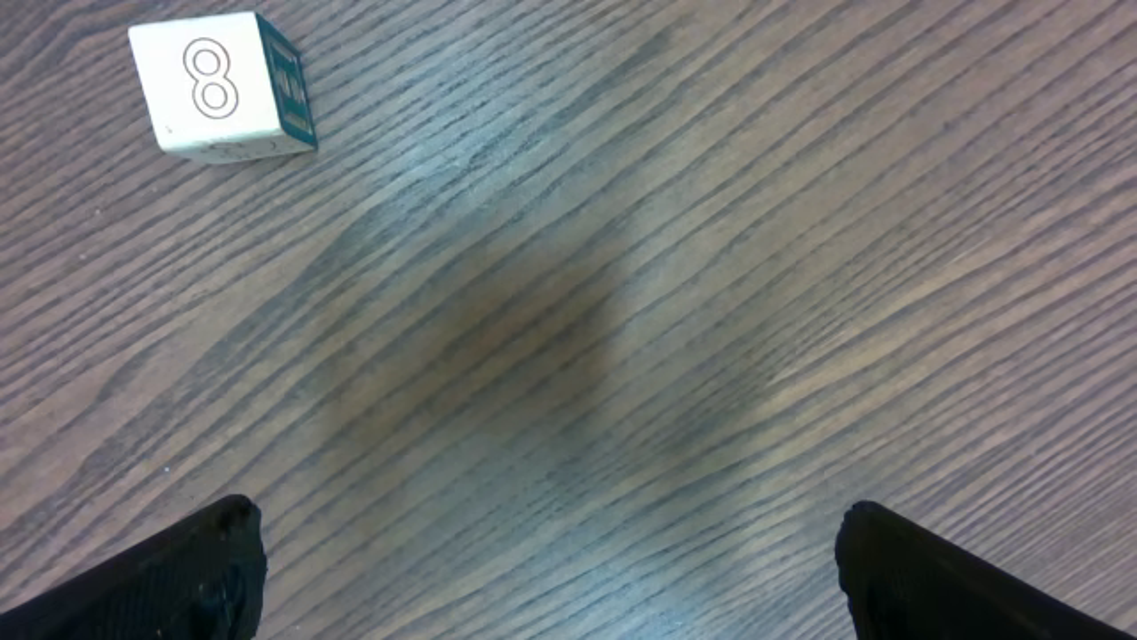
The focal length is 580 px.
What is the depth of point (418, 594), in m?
0.197
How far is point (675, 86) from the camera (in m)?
0.184
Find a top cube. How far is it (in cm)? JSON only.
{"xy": [219, 61], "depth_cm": 14.0}
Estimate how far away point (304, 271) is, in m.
0.179
